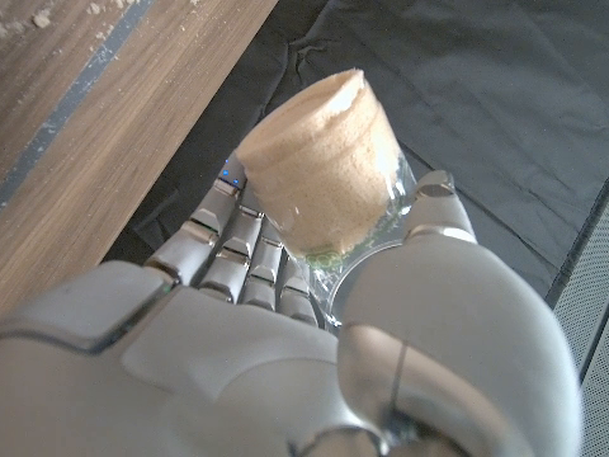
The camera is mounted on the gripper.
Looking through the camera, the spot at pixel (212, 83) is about 18 inches away.
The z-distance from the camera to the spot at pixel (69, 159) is 9 inches.
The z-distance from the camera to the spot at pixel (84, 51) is 8 inches.
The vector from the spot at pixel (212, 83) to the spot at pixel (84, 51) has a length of 11 inches.
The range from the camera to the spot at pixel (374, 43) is 23 inches.
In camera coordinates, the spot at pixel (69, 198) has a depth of 11 inches.
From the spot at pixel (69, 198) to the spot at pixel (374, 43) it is 22 inches.
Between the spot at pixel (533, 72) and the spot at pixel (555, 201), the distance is 11 inches.
